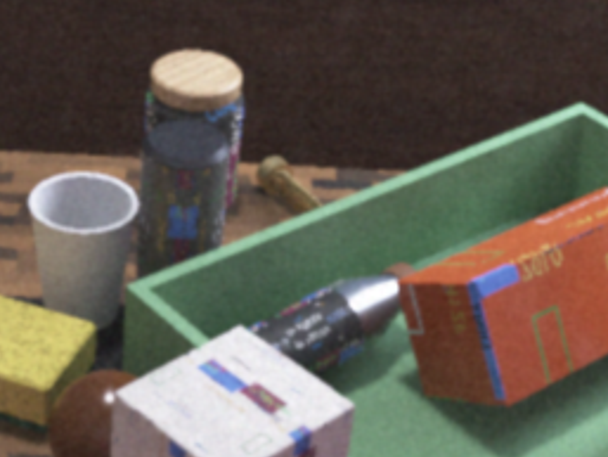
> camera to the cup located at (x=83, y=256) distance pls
98.4 cm.
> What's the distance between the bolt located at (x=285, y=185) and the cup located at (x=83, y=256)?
21.8 cm.
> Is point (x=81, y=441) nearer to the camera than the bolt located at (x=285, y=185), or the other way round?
Point (x=81, y=441).
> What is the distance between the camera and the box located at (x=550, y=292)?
96.7 cm.
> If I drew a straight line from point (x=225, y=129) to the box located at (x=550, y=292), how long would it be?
26.4 cm.
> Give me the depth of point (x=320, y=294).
99.3 cm.
